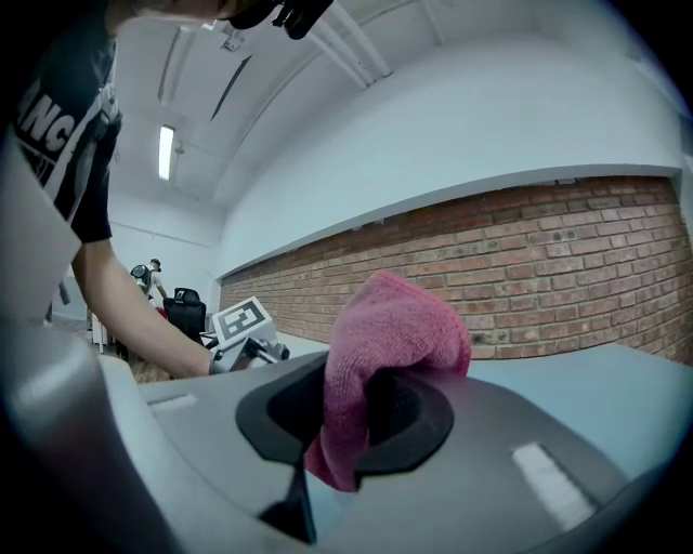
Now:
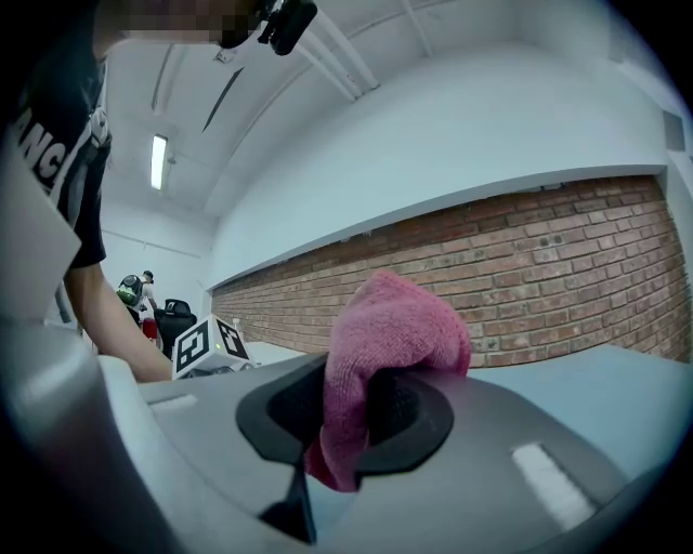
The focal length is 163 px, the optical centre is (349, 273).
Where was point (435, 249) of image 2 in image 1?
[449, 239]
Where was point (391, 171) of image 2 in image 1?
[405, 159]
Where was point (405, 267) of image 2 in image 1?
[418, 257]
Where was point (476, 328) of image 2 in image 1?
[488, 319]
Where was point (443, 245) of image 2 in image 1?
[457, 235]
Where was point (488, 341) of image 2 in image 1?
[499, 333]
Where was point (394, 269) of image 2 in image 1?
[406, 259]
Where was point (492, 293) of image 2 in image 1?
[504, 285]
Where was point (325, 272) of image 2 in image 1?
[336, 260]
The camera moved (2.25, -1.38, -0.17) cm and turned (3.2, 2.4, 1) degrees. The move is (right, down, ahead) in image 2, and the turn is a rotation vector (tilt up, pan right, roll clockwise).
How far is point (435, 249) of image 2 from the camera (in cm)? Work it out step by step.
Same point in image 1: (449, 239)
Lens distortion: too large to triangulate
Depth ≈ 65.7 cm
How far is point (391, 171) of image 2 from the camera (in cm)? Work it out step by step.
Same point in image 1: (405, 159)
Lens distortion: too large to triangulate
Depth ≈ 71.2 cm
